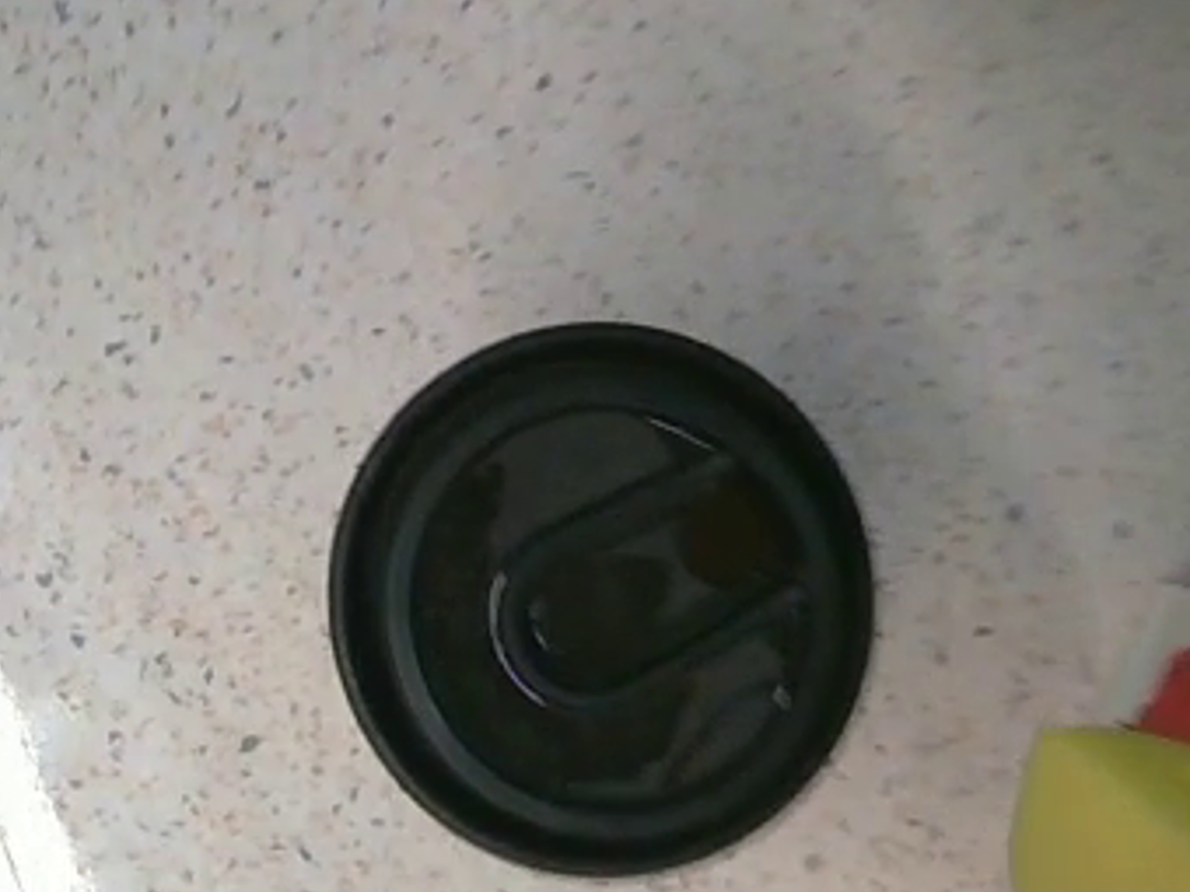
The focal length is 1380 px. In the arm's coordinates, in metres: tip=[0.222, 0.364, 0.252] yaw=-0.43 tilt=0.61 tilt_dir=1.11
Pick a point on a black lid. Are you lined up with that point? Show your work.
Black lid: at (603, 554)
Spot straight below the gripper: (430, 626)
Offset right in the picture ≈ 0.027 m
Offset up in the picture ≈ 0.010 m
Picture right, in the arm's axes = (cos(yaw), sin(yaw)) = (cos(-0.43), sin(-0.43)) = (0.909, -0.417)
Picture up, in the arm's axes = (-sin(yaw), cos(yaw)) = (0.417, 0.909)
Move = offset right * picture right + offset up * picture up = 0.027 * (0.909, -0.417) + 0.010 * (0.417, 0.909) = (0.029, -0.002) m
Target = tip + move = (0.222, 0.364) + (0.029, -0.002) = (0.251, 0.362) m
Distance to move = sqrt(0.029^2 + (-0.002)^2) = 0.029 m
Lined up (within 0.02 m)? 0.029 >= 0.02, so no
